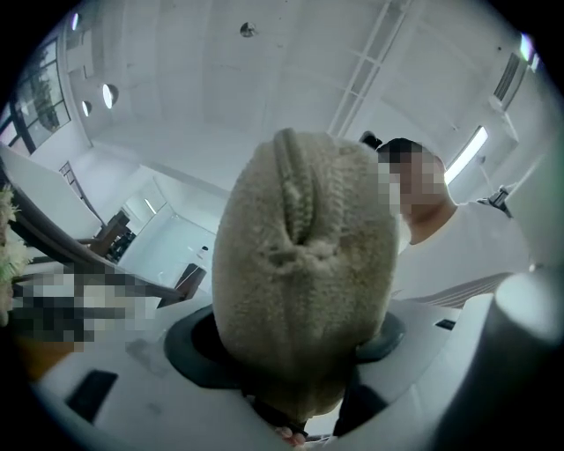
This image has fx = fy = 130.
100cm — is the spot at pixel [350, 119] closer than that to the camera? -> No.
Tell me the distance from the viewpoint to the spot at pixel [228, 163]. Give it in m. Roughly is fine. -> Somewhere near 1.72m.
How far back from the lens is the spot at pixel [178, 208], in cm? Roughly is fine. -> 300cm, roughly.
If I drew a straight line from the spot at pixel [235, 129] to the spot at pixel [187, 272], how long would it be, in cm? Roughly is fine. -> roughly 258cm
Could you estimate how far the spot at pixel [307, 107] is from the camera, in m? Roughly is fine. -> I'd say 1.59m.
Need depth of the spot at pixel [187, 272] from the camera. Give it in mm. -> About 953mm.
